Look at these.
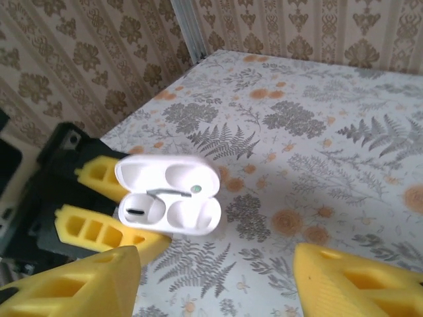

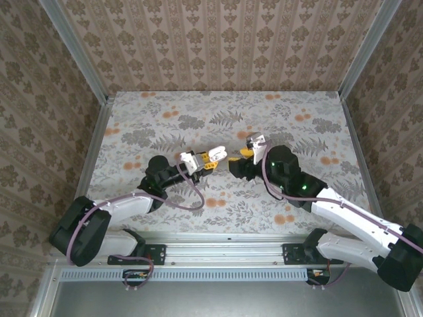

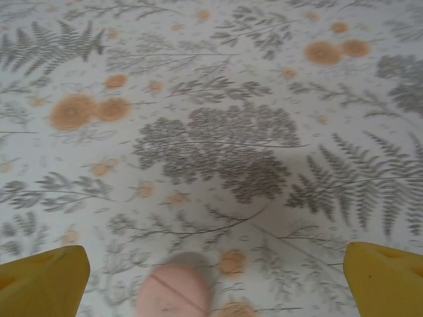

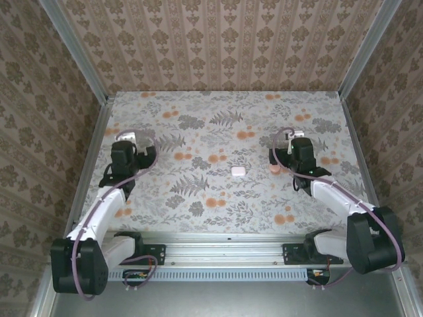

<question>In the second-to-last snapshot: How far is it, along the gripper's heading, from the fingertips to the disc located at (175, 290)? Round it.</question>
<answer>about 0.05 metres</answer>
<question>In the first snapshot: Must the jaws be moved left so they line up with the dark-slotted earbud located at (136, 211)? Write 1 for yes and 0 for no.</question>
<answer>1</answer>
